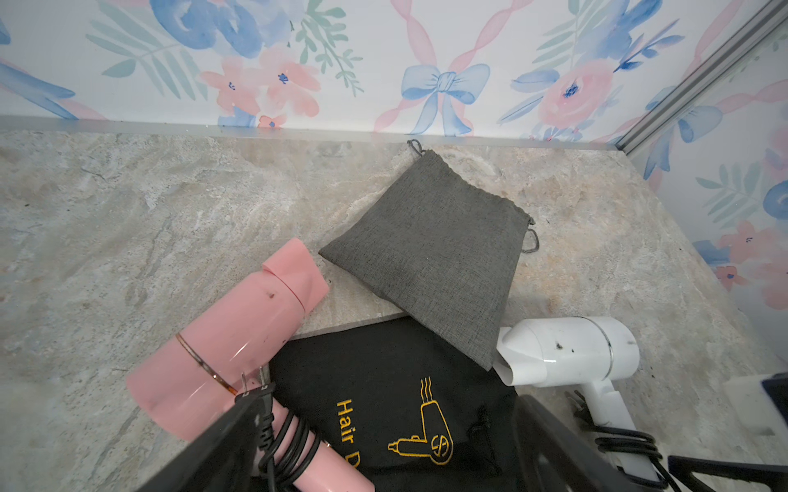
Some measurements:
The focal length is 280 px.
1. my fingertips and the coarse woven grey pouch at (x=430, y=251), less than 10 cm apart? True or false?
False.
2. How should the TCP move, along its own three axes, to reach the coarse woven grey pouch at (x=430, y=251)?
5.1 cm right, 6.4 cm down, 23.7 cm forward.
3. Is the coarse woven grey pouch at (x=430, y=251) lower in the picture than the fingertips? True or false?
False.
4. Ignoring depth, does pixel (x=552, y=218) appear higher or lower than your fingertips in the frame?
Higher.
